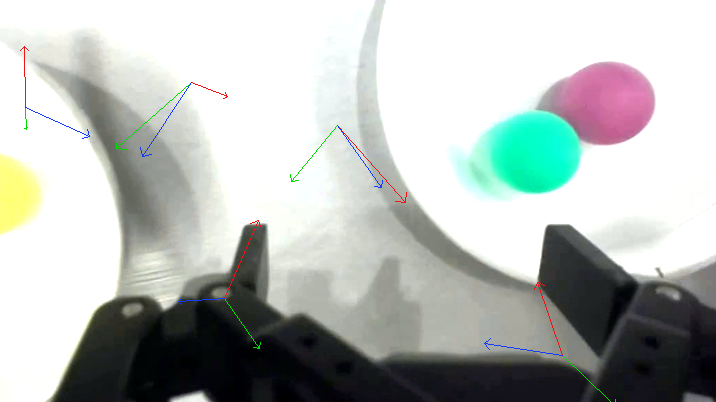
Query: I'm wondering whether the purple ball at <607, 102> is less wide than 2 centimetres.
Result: no
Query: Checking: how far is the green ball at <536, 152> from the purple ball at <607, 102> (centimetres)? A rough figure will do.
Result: 4 centimetres
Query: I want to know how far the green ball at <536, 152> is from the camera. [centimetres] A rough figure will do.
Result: 22 centimetres
